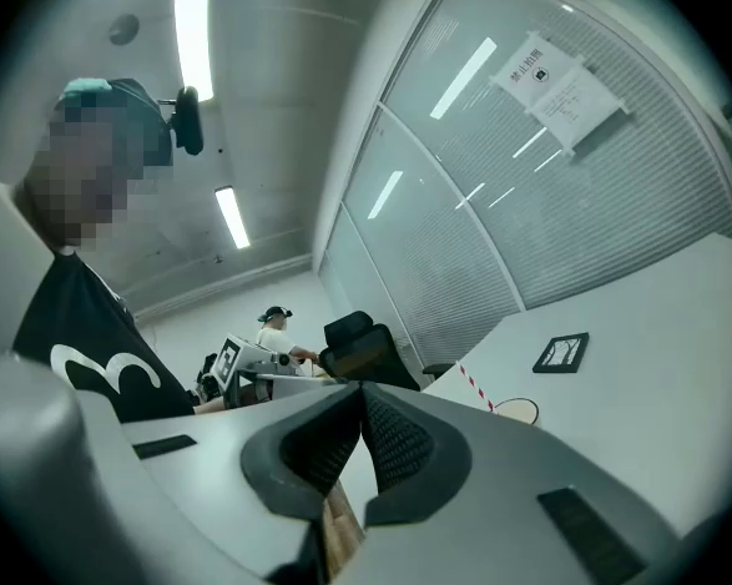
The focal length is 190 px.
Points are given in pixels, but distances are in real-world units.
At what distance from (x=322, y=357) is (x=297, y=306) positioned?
268.2 centimetres

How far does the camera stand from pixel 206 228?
8.737ft

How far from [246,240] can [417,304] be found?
2539mm

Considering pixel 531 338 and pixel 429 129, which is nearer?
pixel 531 338

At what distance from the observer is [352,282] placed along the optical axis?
2.48 m

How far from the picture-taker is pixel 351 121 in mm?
1320

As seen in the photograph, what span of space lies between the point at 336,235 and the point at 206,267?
9.928 feet

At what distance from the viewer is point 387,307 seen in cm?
193.8

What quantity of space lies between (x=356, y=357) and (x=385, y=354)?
8.04 inches

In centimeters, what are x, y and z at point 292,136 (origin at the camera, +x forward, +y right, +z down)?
(199.3, -98.0, -210.7)

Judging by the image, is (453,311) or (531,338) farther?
(453,311)

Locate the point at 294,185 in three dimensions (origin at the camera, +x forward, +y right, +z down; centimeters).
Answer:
(279.0, -119.0, -181.1)

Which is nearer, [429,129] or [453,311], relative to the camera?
[429,129]

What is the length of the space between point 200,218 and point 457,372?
3.94 m

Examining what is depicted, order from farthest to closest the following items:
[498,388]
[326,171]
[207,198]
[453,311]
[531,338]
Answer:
1. [207,198]
2. [326,171]
3. [453,311]
4. [531,338]
5. [498,388]

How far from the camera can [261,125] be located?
1.67m

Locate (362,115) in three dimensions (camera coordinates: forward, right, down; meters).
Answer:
(1.191, -0.020, -1.444)

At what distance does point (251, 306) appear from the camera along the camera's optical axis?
3381mm

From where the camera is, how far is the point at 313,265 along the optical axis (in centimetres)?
374.2

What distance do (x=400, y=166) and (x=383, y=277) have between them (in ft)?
3.27

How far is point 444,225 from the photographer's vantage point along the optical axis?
106.6 centimetres

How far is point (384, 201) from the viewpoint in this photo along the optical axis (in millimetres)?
1442

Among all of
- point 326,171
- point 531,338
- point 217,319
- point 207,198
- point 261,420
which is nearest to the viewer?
point 261,420
